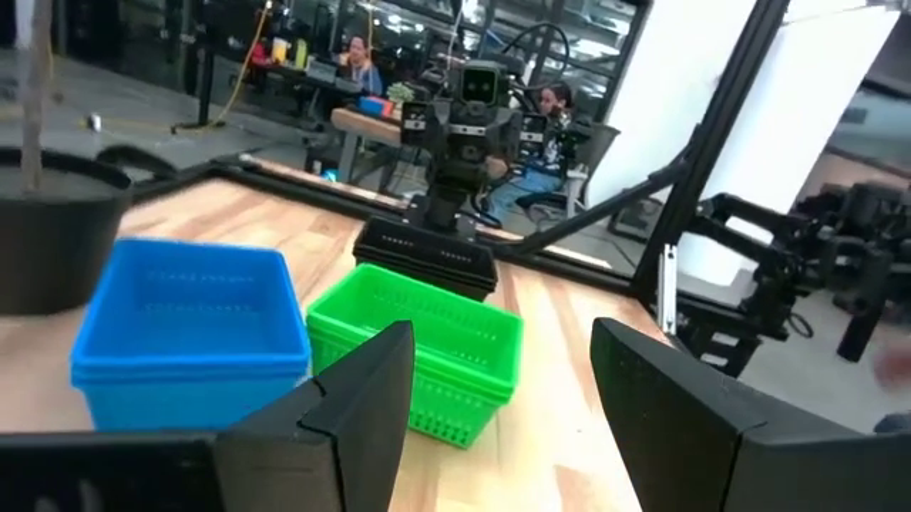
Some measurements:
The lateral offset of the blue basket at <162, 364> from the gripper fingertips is 161mm left.
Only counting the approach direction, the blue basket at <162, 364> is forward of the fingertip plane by 102mm.
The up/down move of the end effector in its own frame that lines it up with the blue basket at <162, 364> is 73mm down.
